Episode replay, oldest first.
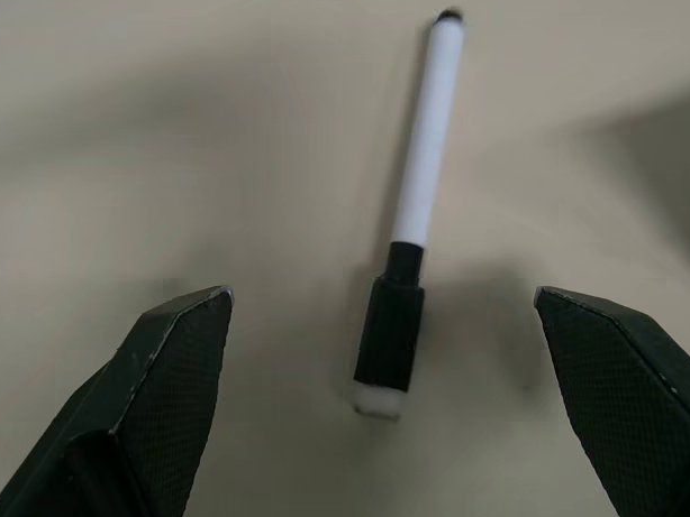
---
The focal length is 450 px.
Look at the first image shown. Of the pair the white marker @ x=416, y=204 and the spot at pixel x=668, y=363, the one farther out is the white marker @ x=416, y=204.
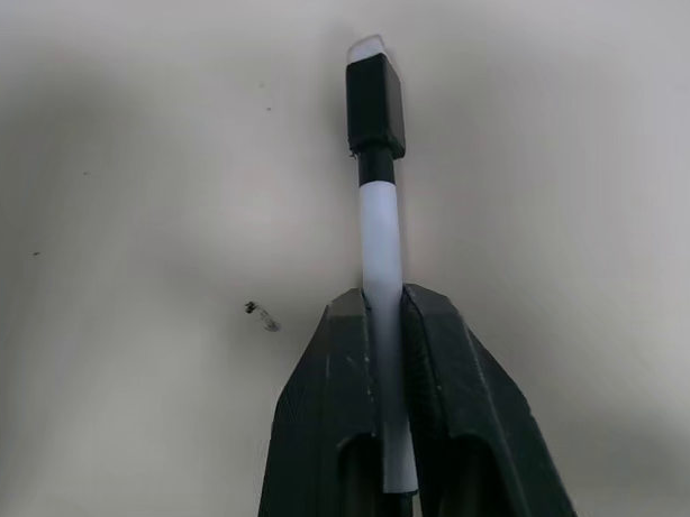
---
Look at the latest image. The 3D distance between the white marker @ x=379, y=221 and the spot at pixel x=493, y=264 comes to 3.2 cm.
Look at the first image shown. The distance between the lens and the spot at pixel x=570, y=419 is 8.8 cm.
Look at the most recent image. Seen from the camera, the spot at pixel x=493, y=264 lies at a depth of 10.8 cm.
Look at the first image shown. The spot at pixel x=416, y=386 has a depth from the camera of 10.7 cm.
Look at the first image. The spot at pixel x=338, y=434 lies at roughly 10.5 cm from the camera.
